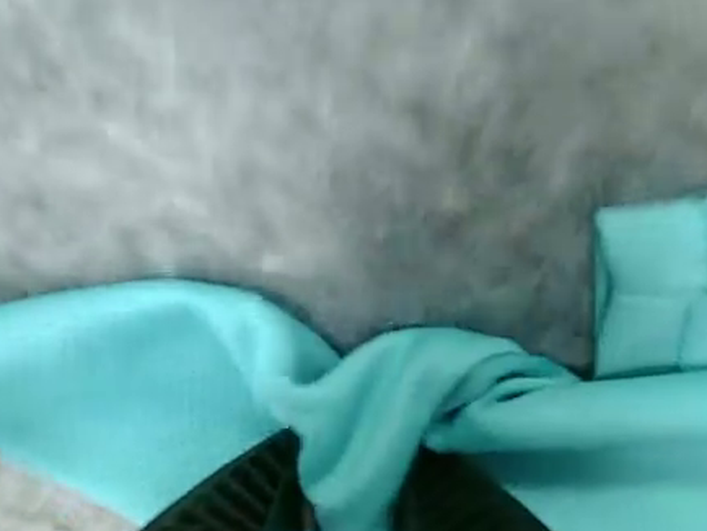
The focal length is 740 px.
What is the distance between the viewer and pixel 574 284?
3.50 inches

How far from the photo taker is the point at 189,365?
100mm

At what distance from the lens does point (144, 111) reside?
3.03 inches

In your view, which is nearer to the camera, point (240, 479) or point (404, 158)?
point (404, 158)

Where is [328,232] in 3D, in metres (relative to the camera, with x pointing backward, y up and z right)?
(-0.086, 0.004, -0.003)

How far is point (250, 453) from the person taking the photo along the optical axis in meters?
0.108

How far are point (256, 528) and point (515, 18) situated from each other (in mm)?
69

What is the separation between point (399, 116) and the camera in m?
0.075

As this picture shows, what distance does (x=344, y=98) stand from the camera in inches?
2.92

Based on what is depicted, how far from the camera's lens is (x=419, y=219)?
0.084 m

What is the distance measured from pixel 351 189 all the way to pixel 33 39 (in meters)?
0.034

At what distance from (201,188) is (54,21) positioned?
0.85 inches

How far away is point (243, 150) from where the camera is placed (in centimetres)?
7.9

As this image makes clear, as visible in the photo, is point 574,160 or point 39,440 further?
point 39,440

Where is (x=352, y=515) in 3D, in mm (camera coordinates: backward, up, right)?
(-111, -38, 0)

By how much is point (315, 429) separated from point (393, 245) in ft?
0.109

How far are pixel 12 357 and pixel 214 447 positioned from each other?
3.2cm

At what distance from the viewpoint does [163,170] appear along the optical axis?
82 millimetres

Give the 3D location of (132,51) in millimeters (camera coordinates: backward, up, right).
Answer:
(-73, 20, -21)

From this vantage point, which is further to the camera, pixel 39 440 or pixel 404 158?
pixel 39 440
